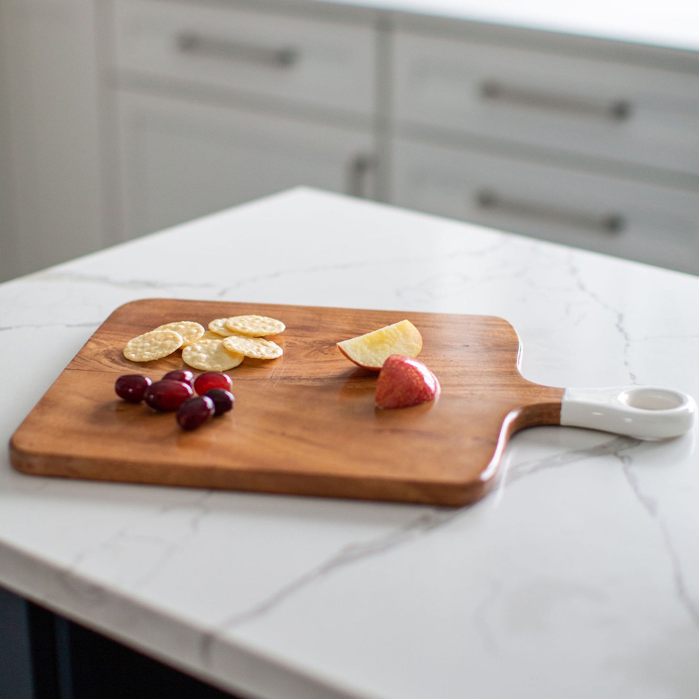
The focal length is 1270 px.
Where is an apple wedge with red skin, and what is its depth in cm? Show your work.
Pixel: (404, 383)
Opposite edges: (376, 386), (438, 380)
Apparent span = sqrt((438 - 376)^2 + (386 - 380)^2) = 62 px
Real span: about 4.4 cm
Depth = focal length * real span / apparent span = 1270 * 4.4 / 62 = 90.1 cm
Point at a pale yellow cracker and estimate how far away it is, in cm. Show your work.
Pixel: (210, 356)
Opposite edges: (181, 352), (242, 360)
Apparent span = sqrt((242 - 181)^2 + (360 - 352)^2) = 62 px
Real span: about 4.6 cm
Depth = focal length * real span / apparent span = 1270 * 4.6 / 62 = 94.2 cm
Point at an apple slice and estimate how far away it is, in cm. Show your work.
Pixel: (382, 345)
Opposite edges: (344, 354), (421, 336)
Apparent span = sqrt((421 - 344)^2 + (354 - 336)^2) = 79 px
Real span: about 6.0 cm
Depth = focal length * real span / apparent span = 1270 * 6.0 / 79 = 96.5 cm
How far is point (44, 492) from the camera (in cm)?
83.0
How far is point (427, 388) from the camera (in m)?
0.903
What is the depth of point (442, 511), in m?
0.817
